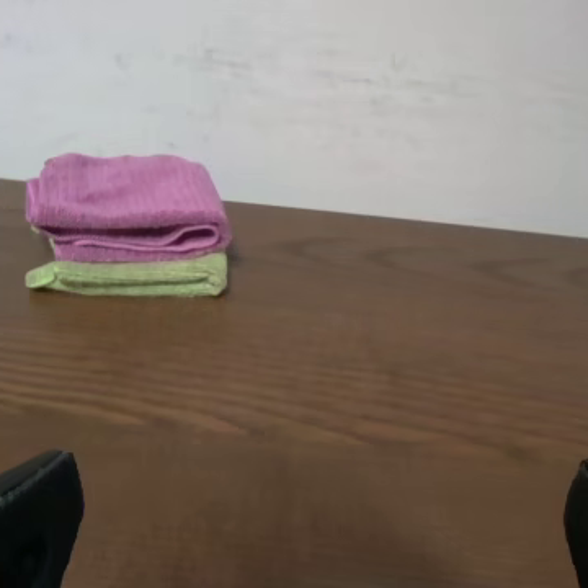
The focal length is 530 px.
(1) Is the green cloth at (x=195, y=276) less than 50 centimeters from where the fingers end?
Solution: yes
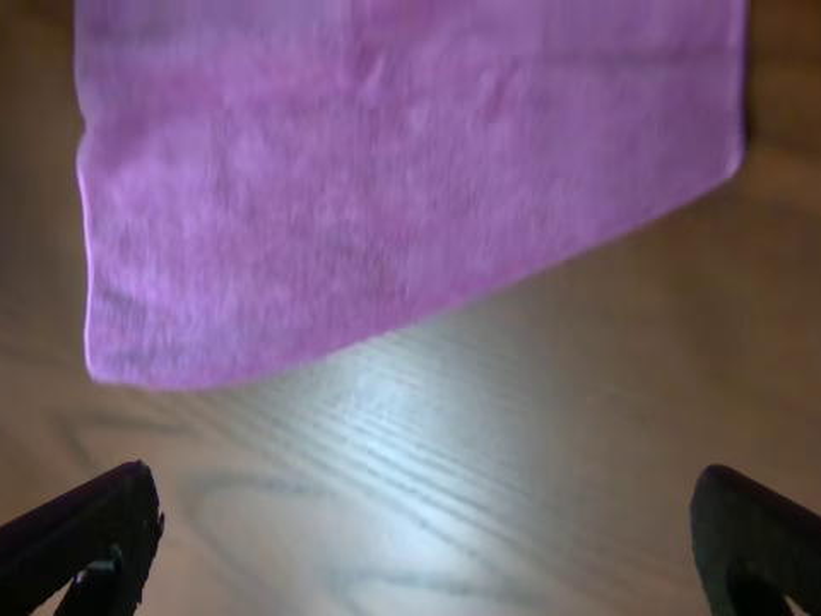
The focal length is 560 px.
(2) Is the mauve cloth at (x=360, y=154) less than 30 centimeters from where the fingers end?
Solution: yes
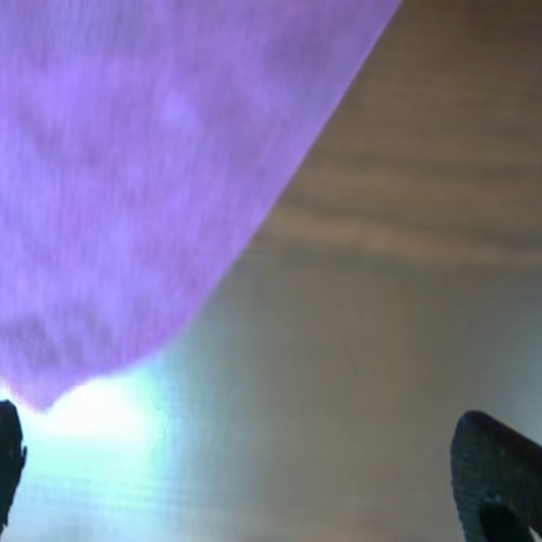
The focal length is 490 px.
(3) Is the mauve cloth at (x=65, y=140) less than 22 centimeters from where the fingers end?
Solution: yes
